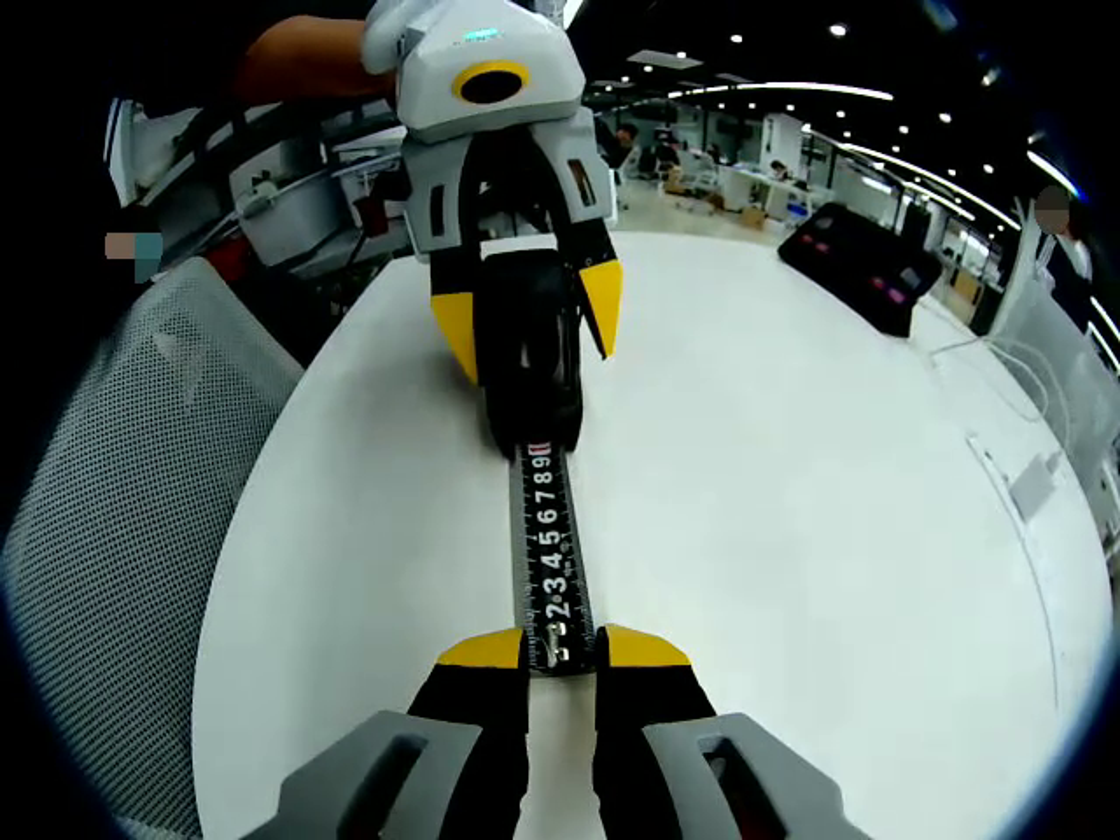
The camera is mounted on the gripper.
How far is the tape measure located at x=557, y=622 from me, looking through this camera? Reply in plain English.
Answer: Judging by eye, the tape measure located at x=557, y=622 is 119 millimetres from the camera.
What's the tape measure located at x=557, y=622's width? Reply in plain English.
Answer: The true width of the tape measure located at x=557, y=622 is 25 millimetres.
